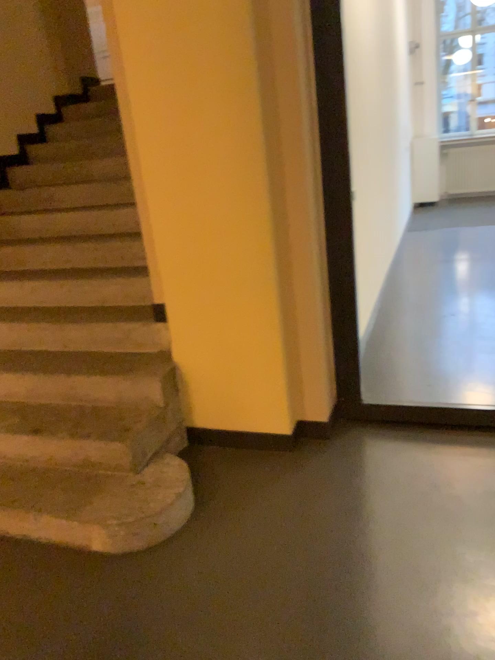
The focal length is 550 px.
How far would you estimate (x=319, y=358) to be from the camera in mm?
2564

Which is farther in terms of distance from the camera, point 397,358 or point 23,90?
point 23,90

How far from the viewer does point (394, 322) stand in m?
4.06

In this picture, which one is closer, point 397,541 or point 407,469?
point 397,541

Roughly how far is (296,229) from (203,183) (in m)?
0.44

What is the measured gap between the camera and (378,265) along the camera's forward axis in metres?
4.64

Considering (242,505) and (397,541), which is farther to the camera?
(242,505)

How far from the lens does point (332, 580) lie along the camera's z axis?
1.83 m

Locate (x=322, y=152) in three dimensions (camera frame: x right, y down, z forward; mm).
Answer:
(326, -732, 2375)

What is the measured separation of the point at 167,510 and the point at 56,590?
457 mm

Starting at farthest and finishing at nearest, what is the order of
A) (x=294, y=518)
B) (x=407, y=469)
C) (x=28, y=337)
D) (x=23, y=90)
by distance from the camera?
1. (x=23, y=90)
2. (x=28, y=337)
3. (x=407, y=469)
4. (x=294, y=518)

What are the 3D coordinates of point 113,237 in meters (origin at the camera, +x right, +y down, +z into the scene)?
(-0.84, -0.54, 3.52)

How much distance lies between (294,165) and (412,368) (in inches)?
61.3

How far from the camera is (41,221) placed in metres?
3.83

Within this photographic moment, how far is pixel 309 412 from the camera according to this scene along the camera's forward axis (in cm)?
266

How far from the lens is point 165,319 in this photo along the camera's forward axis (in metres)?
2.60

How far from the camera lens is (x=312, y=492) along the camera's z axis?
2.28 meters

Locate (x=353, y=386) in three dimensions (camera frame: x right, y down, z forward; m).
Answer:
(0.54, 0.32, 2.81)

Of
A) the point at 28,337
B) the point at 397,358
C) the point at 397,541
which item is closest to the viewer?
the point at 397,541

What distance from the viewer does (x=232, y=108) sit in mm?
2158

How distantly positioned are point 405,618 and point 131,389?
4.84ft

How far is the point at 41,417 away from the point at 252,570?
127 cm

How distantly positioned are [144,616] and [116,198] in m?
2.84
